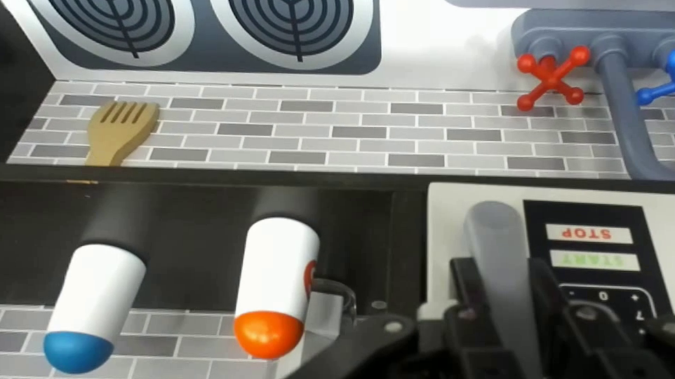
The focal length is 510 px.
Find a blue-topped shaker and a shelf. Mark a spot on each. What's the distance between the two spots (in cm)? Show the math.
Blue-topped shaker: pixel (92, 309), depth ≈ 23.1 cm
Shelf: pixel (183, 243), depth ≈ 24.6 cm
Gap across the image ≈ 4.5 cm
Depth gap = 24.6 - 23.1 = 1.5 cm
Distance = sqrt(gap across the image^2 + depth gap^2) = sqrt(4.5^2 + 1.5^2) = 4.7 cm
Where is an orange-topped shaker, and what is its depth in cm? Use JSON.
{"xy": [273, 285], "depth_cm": 21.3}
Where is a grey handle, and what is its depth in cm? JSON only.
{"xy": [497, 236], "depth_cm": 17.1}
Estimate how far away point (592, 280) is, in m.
0.190
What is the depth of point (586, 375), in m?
0.113
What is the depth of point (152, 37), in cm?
39.5
